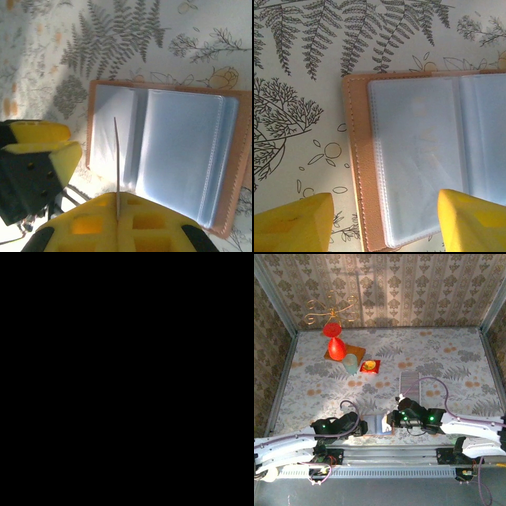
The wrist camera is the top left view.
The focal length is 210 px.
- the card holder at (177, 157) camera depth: 16.2 centimetres.
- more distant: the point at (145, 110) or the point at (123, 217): The point at (145, 110).
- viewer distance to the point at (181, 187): 16.1 centimetres.
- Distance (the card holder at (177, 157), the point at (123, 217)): 10.1 centimetres.
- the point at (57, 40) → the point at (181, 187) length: 24.3 centimetres.
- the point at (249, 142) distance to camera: 13.7 centimetres.
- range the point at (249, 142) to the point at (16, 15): 40.9 centimetres.
